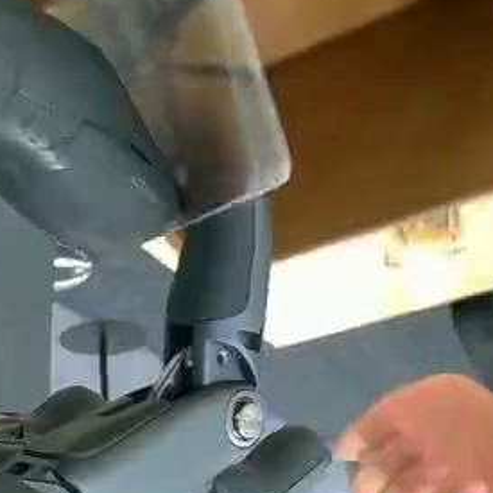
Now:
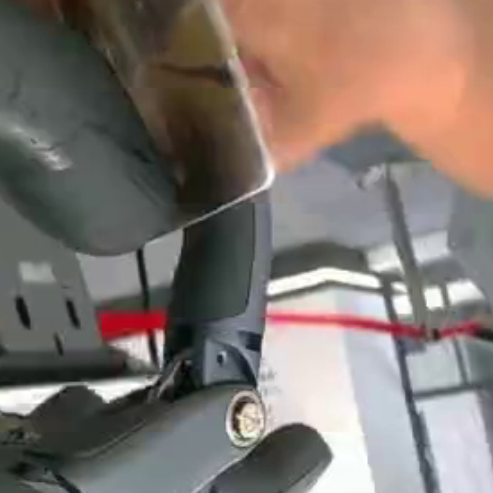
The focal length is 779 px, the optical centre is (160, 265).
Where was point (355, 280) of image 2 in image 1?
out of view
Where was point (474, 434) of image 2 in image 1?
out of view
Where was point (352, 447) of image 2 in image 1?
out of view
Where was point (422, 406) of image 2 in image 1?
out of view
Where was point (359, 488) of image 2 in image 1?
out of view
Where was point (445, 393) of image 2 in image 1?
out of view
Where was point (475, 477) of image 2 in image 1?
out of view
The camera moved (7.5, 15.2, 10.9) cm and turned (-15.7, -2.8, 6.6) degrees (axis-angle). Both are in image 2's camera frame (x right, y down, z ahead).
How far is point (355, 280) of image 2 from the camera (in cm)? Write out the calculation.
Same point in image 1: out of view, so can't triangulate
Estimated depth: about 545.9 cm
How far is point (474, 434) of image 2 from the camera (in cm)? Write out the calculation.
Same point in image 1: out of view, so can't triangulate
Estimated depth: about 545.2 cm
